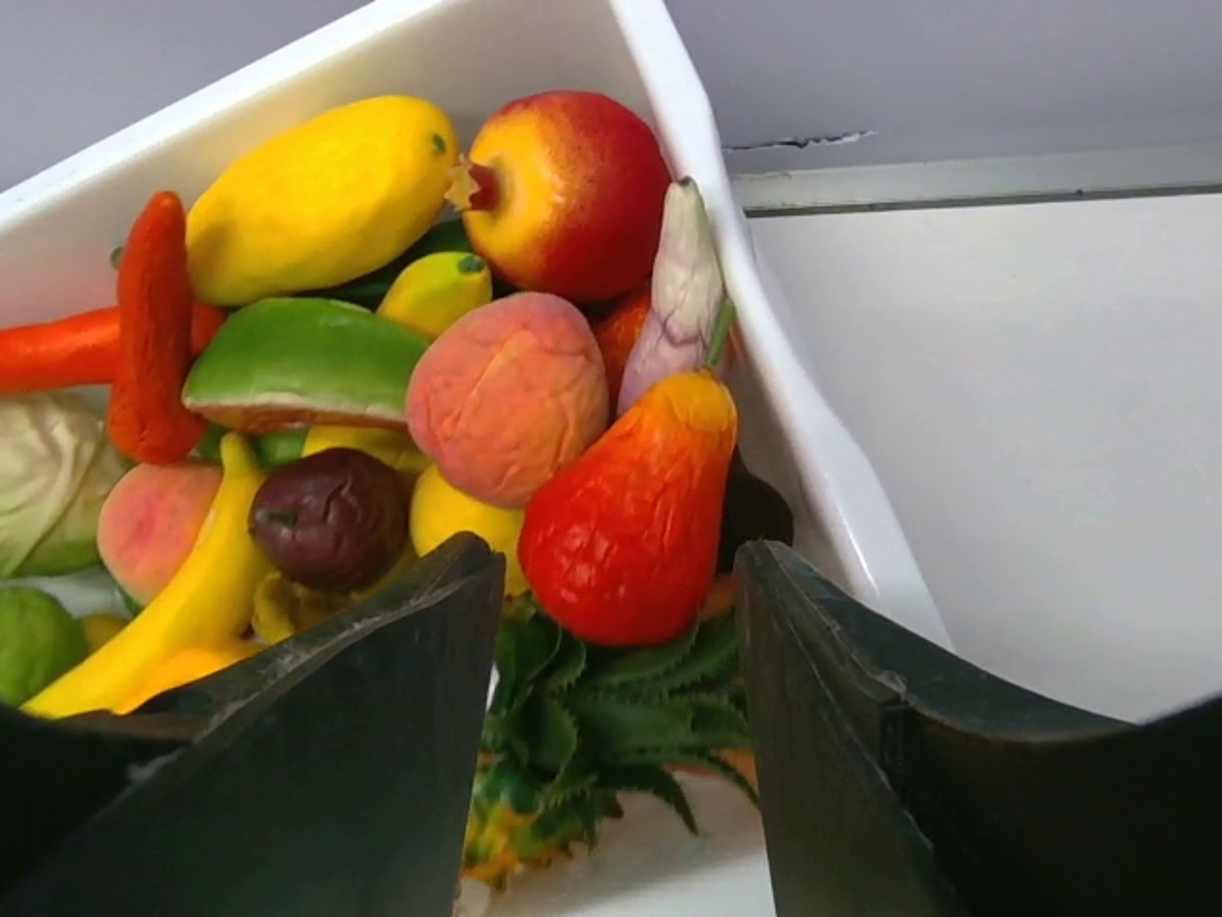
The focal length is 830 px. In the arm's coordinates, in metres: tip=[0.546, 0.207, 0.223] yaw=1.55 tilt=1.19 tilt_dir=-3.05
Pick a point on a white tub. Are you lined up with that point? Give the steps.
White tub: pixel (799, 421)
Going straight down, the gripper lands at: (689, 606)
Gap right in the picture ≈ 0.031 m
Gap up in the picture ≈ 0.045 m
Picture right, in the arm's axes = (cos(yaw), sin(yaw)) = (cos(1.55), sin(1.55)) = (0.021, 1.000)
Picture up, in the arm's axes = (-sin(yaw), cos(yaw)) = (-1.000, 0.021)
Move = gap right × picture right + gap up × picture up = 0.031 × (0.021, 1.000) + 0.045 × (-1.000, 0.021) = (-0.044, 0.032) m
Goal = tip + move = (0.546, 0.207) + (-0.044, 0.032) = (0.502, 0.239) m
Length of the move = √((-0.044)² + 0.032²) = 0.054 m
Lined up (within 0.02 m)? 0.054 ≥ 0.02, so no
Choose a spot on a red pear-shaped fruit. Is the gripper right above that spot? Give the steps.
Red pear-shaped fruit: pixel (636, 507)
Going straight down, the gripper lands at: (689, 606)
Gap right in the picture ≈ -0.012 m
Gap up in the picture ≈ 0.025 m
Picture right, in the arm's axes = (cos(yaw), sin(yaw)) = (cos(1.55), sin(1.55)) = (0.021, 1.000)
Picture up, in the arm's axes = (-sin(yaw), cos(yaw)) = (-1.000, 0.021)
Move = gap right × picture right + gap up × picture up = -0.012 × (0.021, 1.000) + 0.025 × (-1.000, 0.021) = (-0.025, -0.011) m
Goal = tip + move = (0.546, 0.207) + (-0.025, -0.011) = (0.521, 0.196) m
Length of the move = √((-0.025)² + (-0.011)²) = 0.027 m
Lined up (within 0.02 m)? 0.027 ≥ 0.02, so no
